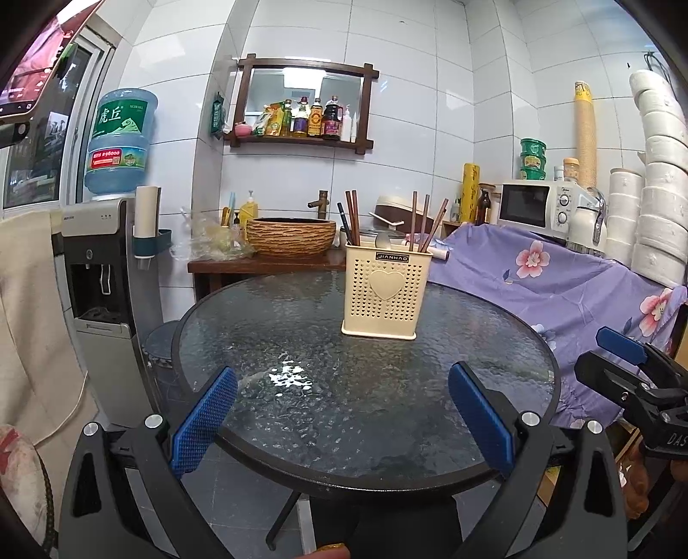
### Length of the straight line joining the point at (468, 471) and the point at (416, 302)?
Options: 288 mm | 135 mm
288 mm

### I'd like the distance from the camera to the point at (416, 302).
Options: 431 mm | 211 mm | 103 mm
431 mm

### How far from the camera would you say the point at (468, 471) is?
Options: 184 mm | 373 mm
184 mm

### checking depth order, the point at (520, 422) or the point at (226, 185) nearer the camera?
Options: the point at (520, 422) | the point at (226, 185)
the point at (520, 422)

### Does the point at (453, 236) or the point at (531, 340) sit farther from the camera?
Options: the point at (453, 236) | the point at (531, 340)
the point at (453, 236)

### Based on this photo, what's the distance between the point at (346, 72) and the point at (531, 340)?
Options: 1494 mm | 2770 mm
1494 mm

